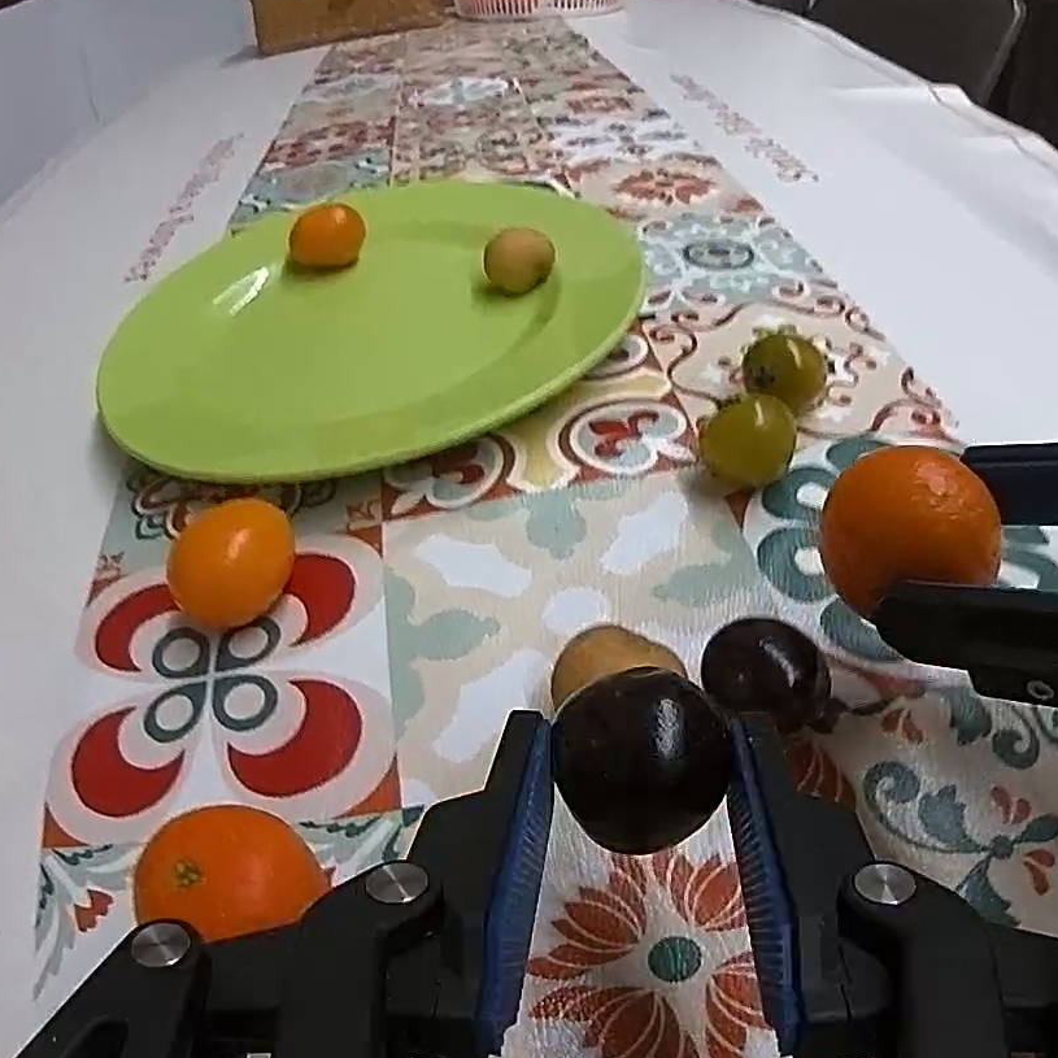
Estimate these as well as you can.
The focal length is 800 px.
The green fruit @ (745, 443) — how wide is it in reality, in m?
About 0.028 meters across.
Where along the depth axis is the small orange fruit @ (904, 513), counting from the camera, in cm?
Looks like 15.2 centimeters.
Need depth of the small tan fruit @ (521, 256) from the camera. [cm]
It's about 29.6 centimeters away.
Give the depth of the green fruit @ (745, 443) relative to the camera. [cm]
Roughly 22.2 centimeters from the viewpoint.
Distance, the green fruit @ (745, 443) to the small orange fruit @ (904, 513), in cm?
That's roughly 7.6 centimeters.
